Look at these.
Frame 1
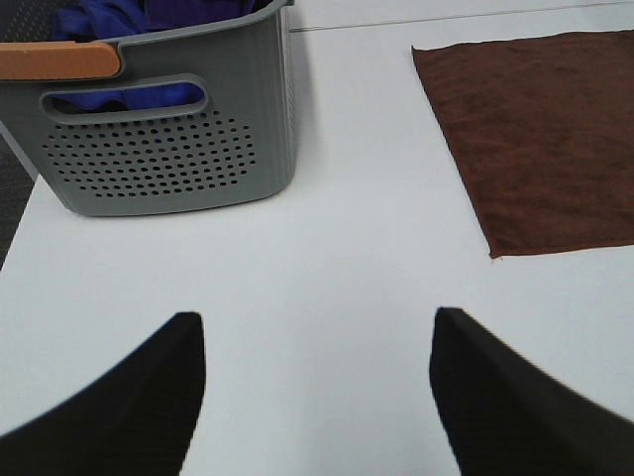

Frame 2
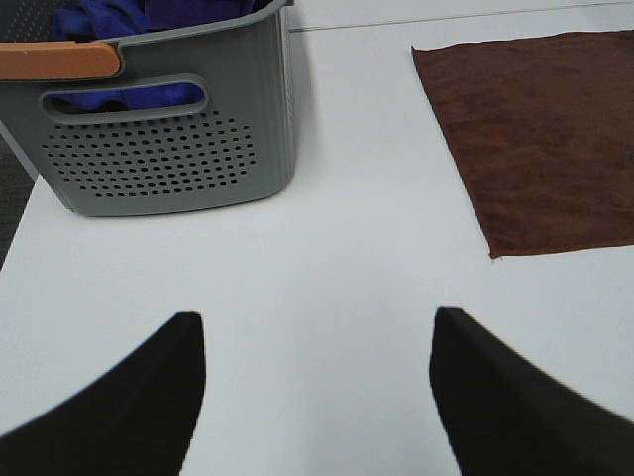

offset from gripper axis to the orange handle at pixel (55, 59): 0.174 metres to the left / 0.052 metres up.
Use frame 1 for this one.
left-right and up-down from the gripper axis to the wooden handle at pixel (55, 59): 0.174 metres to the left / 0.052 metres up.
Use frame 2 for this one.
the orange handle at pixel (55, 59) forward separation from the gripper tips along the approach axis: 0.255 metres.
